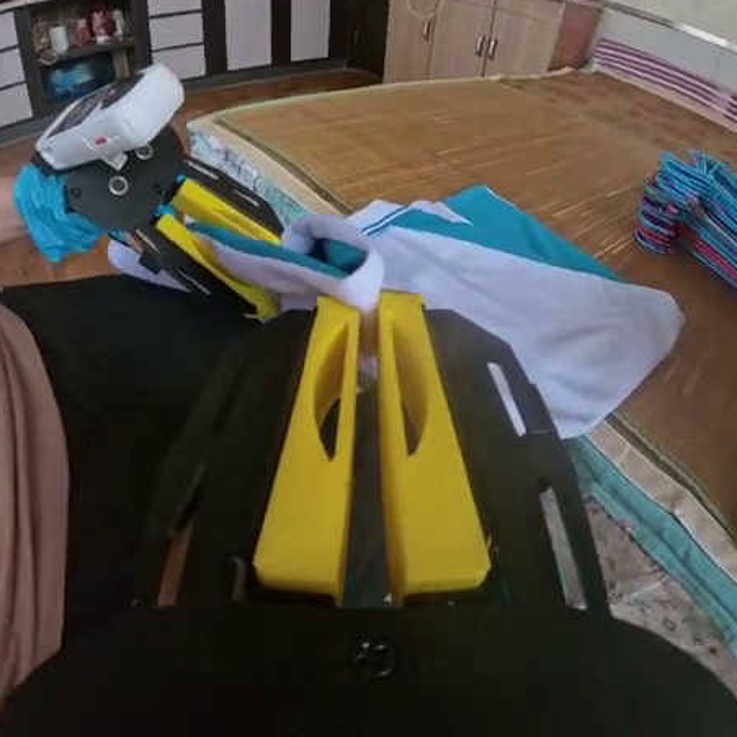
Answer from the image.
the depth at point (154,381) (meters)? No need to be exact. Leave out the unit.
0.38
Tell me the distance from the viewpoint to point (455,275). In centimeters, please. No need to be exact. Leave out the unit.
56
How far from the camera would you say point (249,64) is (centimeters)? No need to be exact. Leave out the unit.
293
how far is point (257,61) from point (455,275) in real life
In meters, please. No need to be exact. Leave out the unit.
3.40
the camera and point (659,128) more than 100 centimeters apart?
yes
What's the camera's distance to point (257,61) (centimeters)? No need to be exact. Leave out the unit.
295
